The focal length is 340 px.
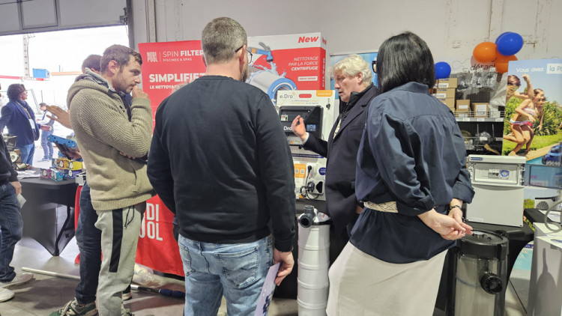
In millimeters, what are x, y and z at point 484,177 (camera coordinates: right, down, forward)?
(1458, 137, 2432)

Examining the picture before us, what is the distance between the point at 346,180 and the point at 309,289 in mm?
839

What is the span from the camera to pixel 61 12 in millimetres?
5902

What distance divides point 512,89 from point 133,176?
146 inches

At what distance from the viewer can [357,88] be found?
7.24ft

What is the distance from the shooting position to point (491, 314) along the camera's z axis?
6.85 feet

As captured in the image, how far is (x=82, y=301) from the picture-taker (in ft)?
7.40

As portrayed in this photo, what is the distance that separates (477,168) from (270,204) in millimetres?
1881

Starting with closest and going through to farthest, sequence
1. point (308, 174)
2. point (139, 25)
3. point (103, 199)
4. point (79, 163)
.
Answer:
1. point (103, 199)
2. point (308, 174)
3. point (79, 163)
4. point (139, 25)

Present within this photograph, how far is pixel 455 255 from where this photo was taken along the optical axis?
7.12ft

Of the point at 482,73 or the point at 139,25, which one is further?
the point at 139,25

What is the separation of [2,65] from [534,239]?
28.8ft

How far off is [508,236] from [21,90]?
22.8 feet

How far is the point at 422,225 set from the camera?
1.27 metres

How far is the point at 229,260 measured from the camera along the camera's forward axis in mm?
1249

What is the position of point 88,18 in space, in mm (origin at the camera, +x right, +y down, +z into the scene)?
(-3282, -2377, 5770)

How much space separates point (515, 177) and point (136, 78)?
2.62m

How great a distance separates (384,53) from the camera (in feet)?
4.38

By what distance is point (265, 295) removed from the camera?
128cm

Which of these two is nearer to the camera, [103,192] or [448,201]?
[448,201]

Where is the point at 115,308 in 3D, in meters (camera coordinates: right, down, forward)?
(-1.01, 0.92, 2.07)

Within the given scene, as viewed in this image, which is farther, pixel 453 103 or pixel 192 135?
pixel 453 103

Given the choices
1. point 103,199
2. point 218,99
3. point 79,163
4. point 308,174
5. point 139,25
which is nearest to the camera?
point 218,99
